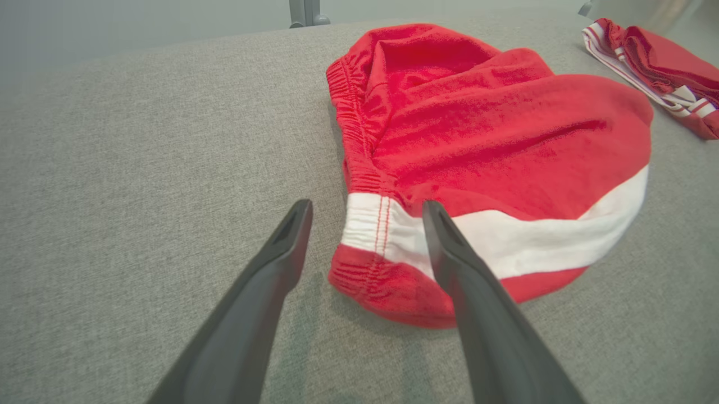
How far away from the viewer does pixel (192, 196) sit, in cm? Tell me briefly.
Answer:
Maybe 17.0 centimetres.
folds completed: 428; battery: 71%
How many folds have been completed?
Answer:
428 folds have been completed.
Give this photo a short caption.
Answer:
Gripper above folded fabric
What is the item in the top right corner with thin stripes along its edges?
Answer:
It is a folded piece of red and white cloth.
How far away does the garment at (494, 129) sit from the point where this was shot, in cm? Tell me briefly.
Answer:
Around 17.0 centimetres.
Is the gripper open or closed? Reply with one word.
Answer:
Open
